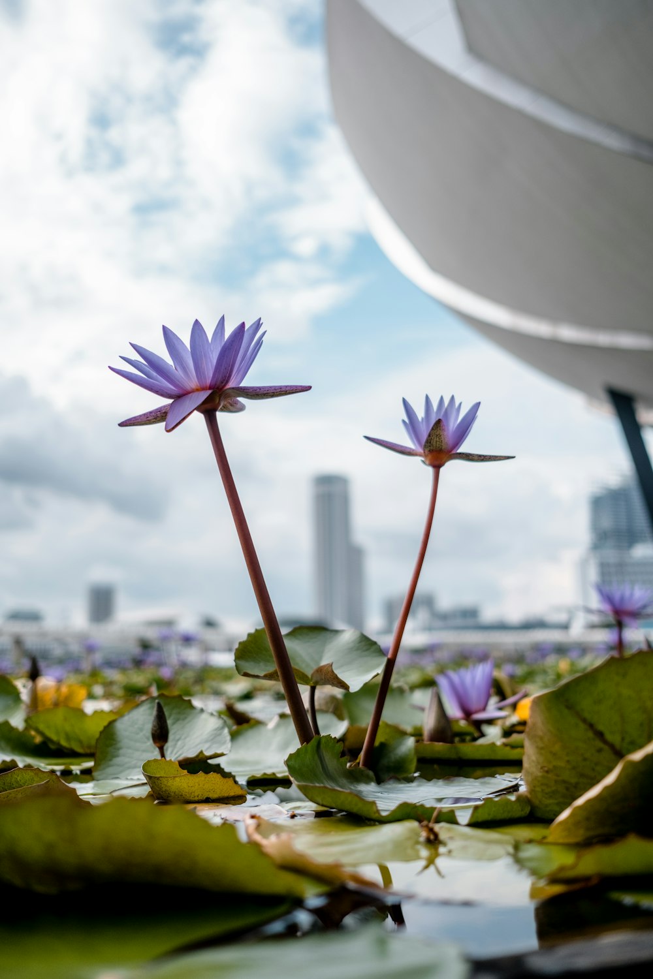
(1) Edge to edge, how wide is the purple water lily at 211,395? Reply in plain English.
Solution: I'd say 118 mm.
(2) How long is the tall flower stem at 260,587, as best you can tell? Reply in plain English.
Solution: Roughly 217 mm.
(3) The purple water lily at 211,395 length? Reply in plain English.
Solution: Best guess, 273 mm.
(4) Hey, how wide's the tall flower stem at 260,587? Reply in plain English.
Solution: I'd put it at 8 mm.
